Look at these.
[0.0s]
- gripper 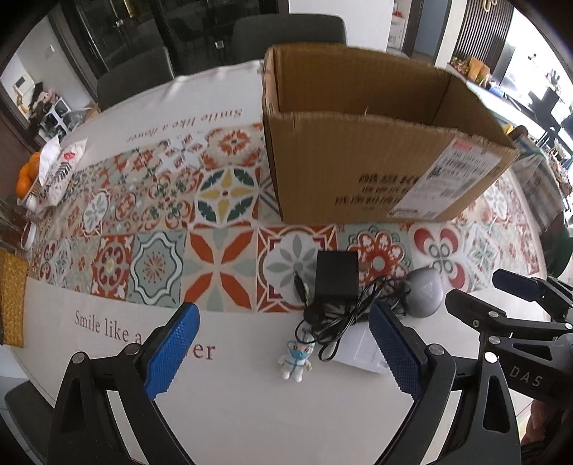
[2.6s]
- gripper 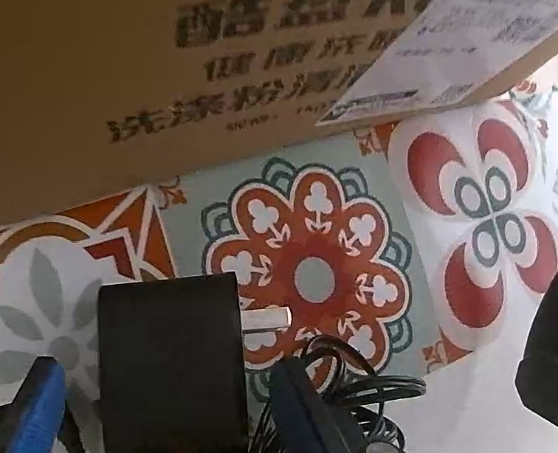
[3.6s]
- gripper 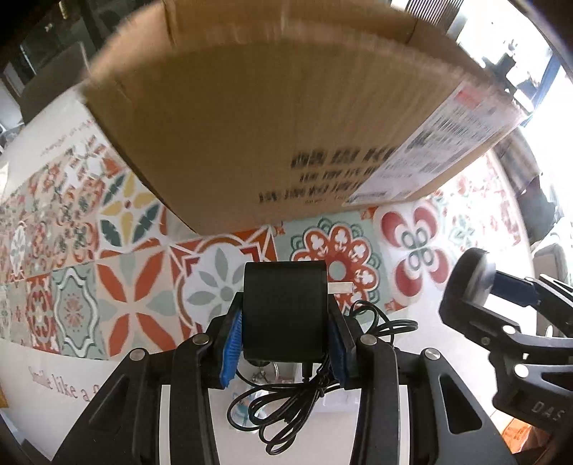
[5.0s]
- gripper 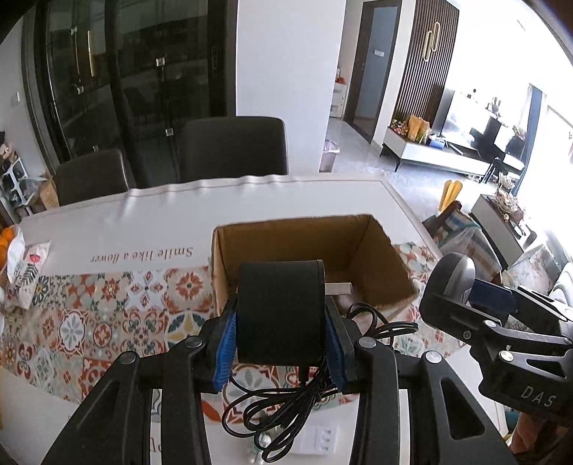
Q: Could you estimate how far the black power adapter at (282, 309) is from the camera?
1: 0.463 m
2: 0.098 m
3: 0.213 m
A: 2
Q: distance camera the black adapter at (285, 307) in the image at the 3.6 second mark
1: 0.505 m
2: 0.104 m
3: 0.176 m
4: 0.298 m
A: 2
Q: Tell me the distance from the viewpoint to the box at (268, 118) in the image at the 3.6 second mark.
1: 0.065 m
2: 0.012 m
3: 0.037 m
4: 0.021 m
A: 1
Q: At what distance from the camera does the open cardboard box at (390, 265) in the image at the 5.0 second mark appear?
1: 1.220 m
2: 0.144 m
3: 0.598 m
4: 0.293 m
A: 4
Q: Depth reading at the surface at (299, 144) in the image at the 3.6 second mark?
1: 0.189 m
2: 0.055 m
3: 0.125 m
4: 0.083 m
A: 4
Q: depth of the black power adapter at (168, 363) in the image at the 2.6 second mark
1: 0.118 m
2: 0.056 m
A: 1
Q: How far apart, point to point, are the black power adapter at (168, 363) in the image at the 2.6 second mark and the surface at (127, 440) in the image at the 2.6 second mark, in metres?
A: 0.026 m.
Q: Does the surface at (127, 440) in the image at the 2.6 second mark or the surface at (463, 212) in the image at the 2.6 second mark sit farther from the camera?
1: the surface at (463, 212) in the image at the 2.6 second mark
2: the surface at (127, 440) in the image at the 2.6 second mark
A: 1
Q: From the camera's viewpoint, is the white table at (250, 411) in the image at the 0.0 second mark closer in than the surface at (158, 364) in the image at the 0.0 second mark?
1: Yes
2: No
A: 2
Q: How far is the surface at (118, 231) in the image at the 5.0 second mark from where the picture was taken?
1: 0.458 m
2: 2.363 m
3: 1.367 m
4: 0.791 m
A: 1
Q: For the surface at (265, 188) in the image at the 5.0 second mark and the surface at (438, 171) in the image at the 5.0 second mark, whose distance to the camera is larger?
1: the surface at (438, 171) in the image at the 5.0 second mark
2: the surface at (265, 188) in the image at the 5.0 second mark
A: 1
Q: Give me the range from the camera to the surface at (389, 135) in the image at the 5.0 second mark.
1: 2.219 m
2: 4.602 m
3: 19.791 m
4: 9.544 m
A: 1
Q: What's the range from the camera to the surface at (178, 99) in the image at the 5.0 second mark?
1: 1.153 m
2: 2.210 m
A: 1
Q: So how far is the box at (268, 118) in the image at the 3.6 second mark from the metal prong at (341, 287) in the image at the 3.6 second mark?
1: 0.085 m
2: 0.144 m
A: 2
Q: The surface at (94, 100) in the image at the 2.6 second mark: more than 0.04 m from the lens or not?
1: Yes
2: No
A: 1
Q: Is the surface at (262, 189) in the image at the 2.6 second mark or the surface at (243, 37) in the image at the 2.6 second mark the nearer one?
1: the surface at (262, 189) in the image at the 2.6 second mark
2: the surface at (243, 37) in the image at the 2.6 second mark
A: 2
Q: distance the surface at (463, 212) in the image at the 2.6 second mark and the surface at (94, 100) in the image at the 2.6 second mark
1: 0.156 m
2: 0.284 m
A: 1
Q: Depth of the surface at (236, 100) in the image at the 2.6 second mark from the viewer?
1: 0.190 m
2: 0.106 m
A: 2
